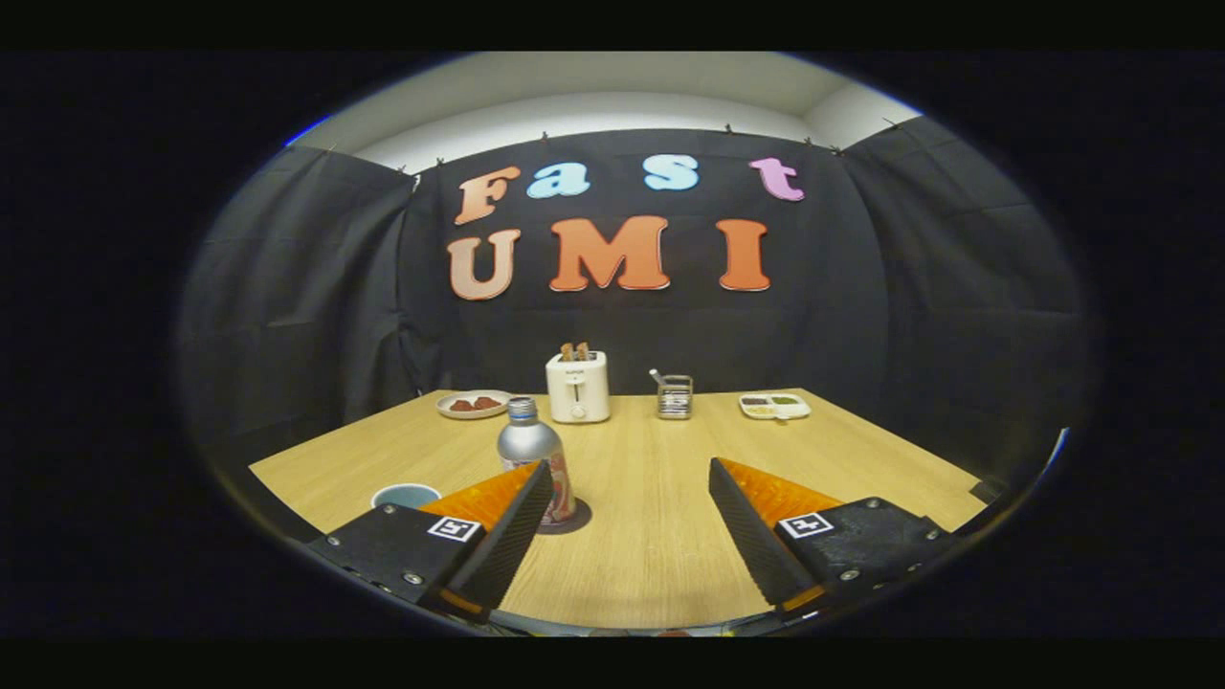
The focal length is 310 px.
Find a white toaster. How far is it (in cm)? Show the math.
Location: (577, 386)
Edges: (547, 389), (607, 386)
Size in pixels = sqrt((607 - 547)**2 + (389 - 386)**2) = 60 px
Physical size ~ 13.8 cm
Distance = focal length * physical size / size in pixels = 310 * 13.8 / 60 = 71.3 cm
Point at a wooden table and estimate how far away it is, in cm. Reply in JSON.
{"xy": [652, 535], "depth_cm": 29.6}
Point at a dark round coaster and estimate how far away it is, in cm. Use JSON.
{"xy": [575, 522], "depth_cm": 32.5}
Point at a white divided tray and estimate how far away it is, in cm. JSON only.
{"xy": [774, 405], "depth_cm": 69.1}
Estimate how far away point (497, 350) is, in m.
0.960
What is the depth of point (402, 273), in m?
0.931
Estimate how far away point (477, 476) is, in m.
0.437
